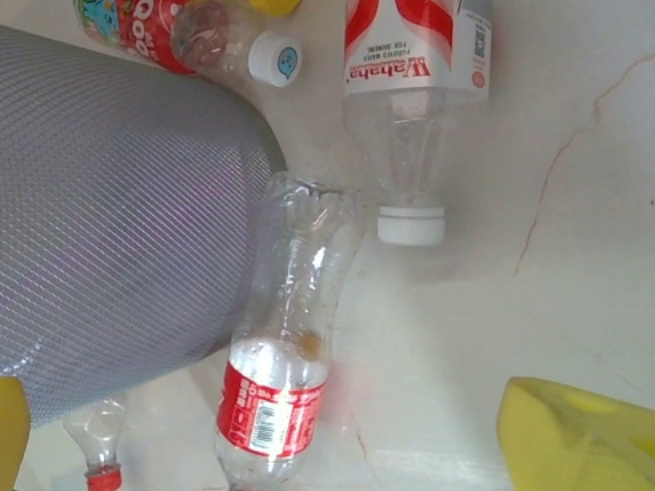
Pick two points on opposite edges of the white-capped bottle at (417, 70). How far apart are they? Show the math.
Physical size ≈ 6.5 cm
Edges: (344, 70), (488, 70)
Apparent size = 488 − 344 = 144 px
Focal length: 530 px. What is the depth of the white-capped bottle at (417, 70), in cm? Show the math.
Depth = focal length × physical size / apparent size = 530 × 6.5 / 144 = 23.9 cm
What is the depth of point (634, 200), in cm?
22.4
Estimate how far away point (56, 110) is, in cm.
23.5
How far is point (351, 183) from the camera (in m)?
0.319
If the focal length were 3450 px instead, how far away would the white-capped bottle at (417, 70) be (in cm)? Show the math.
Depth = focal length × physical size / apparent size = 3450 × 6.5 / 144 = 155.7 cm
